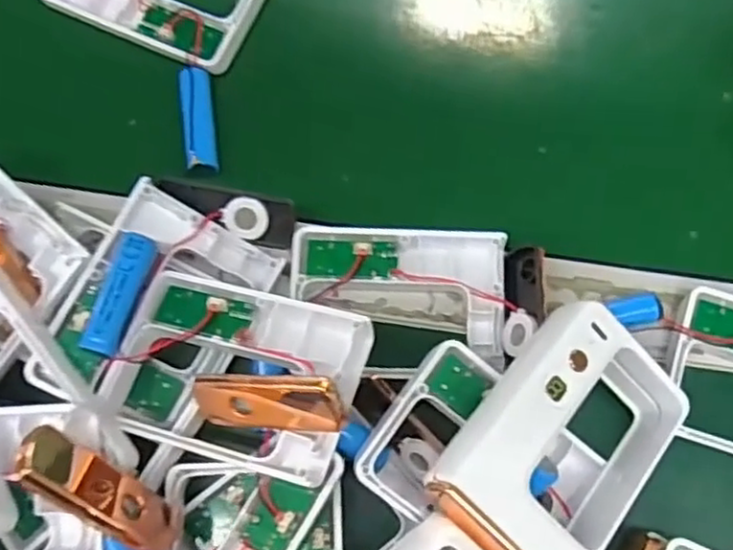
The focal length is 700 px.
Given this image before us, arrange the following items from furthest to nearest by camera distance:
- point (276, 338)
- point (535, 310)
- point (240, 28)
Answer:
1. point (240, 28)
2. point (535, 310)
3. point (276, 338)

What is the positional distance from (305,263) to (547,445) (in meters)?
0.13

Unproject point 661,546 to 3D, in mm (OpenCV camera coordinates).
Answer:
(117, 108, 262)

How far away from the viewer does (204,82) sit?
34.6 centimetres

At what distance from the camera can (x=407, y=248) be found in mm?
316

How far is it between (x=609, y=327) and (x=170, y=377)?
0.18 meters

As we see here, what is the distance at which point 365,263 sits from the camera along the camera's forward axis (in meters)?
0.31

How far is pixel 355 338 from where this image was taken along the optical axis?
0.27 metres

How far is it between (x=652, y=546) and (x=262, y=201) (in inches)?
8.59

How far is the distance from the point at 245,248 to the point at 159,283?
41 millimetres

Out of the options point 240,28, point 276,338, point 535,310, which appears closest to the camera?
point 276,338

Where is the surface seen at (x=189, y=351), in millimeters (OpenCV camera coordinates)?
(-73, 33, 295)

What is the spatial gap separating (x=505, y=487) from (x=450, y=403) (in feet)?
0.16

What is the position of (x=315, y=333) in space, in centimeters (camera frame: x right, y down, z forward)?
(-1.9, 2.4, 27.1)

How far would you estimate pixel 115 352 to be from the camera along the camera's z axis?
10.90 inches

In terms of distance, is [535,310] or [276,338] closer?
[276,338]

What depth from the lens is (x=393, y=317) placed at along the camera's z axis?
317 mm

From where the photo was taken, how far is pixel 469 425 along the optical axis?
0.835ft

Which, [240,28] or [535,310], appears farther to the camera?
[240,28]

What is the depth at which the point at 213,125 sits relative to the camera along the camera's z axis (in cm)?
34.4

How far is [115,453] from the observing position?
254mm
